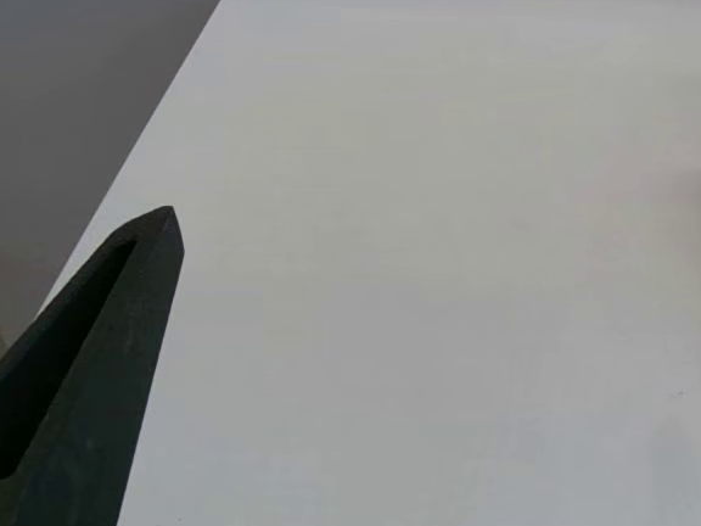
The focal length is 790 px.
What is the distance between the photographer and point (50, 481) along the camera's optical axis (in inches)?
3.07

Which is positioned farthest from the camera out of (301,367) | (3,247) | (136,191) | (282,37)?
(3,247)

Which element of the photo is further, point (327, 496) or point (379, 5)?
point (379, 5)

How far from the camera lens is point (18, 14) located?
80.0cm

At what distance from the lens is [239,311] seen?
41.0 cm

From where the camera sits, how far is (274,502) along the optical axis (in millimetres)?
324

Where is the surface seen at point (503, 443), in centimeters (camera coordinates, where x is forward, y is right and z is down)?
(33.9, 6.8, 7.9)

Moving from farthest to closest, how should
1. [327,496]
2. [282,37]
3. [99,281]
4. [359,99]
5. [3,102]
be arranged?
1. [3,102]
2. [282,37]
3. [359,99]
4. [327,496]
5. [99,281]

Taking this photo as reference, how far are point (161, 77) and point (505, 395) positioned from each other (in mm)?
596

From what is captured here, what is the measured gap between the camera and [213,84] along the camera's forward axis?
0.588 meters

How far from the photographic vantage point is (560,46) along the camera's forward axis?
62.2 centimetres

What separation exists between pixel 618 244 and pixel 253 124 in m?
0.257

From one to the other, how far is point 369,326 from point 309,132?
18.7 cm

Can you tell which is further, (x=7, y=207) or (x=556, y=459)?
(x=7, y=207)

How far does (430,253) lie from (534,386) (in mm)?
106

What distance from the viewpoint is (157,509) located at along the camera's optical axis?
325 millimetres

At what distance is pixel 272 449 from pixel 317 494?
31 mm

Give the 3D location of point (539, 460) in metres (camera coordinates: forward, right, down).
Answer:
(0.331, 0.082, 0.085)

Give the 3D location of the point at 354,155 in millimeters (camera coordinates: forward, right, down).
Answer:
(512, 5, -70)

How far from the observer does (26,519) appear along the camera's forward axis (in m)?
0.073

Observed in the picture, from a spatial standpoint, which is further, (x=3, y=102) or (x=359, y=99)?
(x=3, y=102)

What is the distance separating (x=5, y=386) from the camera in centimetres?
8.7

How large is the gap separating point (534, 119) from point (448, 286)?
0.184 metres
